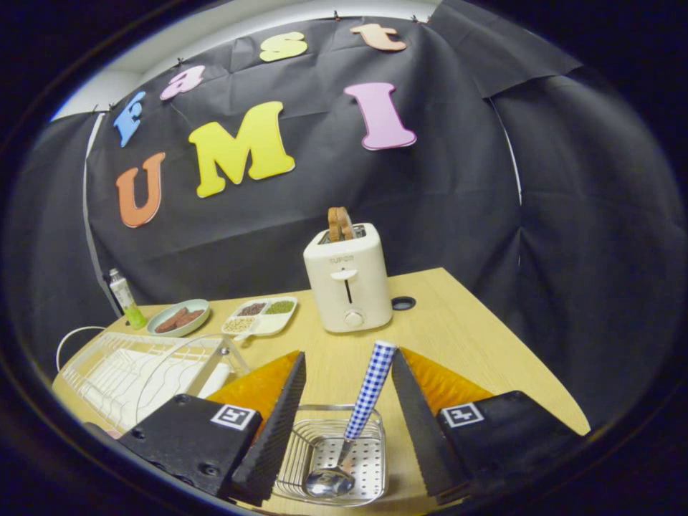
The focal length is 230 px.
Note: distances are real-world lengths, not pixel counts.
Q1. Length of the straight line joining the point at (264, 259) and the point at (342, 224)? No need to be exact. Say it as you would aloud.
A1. Thirty-five centimetres

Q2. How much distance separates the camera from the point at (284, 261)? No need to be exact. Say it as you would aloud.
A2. Sixty-three centimetres

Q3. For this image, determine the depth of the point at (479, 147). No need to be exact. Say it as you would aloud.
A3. Fifty-one centimetres

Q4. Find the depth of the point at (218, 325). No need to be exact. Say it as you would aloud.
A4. Forty-six centimetres

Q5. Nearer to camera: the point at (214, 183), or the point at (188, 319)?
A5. The point at (188, 319)

